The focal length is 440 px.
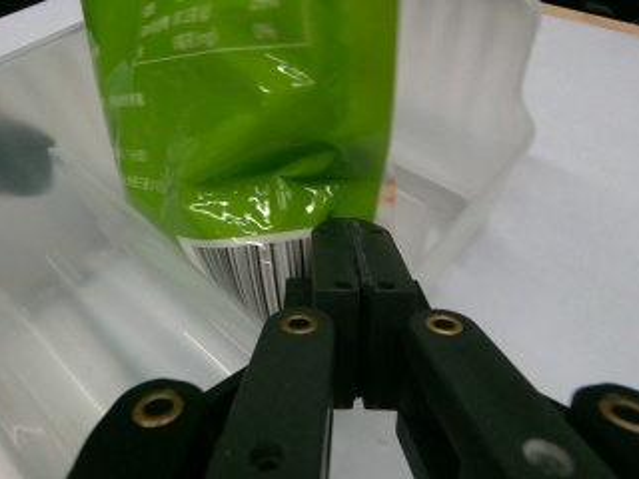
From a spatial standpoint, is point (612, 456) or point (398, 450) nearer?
point (612, 456)

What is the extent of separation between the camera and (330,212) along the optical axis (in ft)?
0.358

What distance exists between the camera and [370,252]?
92 millimetres

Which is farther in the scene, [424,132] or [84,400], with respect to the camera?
[424,132]

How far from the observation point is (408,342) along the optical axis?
73mm

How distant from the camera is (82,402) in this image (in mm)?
159

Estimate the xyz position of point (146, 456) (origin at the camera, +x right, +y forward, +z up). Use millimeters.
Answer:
(-20, 50, -25)

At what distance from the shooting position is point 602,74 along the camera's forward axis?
281 millimetres

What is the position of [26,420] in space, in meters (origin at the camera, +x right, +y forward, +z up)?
(-0.107, 0.155, -0.066)

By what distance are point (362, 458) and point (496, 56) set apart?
6.15 inches

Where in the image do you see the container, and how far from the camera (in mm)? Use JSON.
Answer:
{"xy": [6, 198], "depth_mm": 155}

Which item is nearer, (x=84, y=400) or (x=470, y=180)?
(x=84, y=400)

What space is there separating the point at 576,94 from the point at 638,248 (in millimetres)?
119

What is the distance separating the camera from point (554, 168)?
0.750 feet

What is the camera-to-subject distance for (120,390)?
16.2 centimetres

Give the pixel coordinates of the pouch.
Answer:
(246, 110)

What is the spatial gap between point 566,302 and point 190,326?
0.508 feet

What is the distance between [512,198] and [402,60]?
86mm

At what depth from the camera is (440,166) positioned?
22.0 centimetres
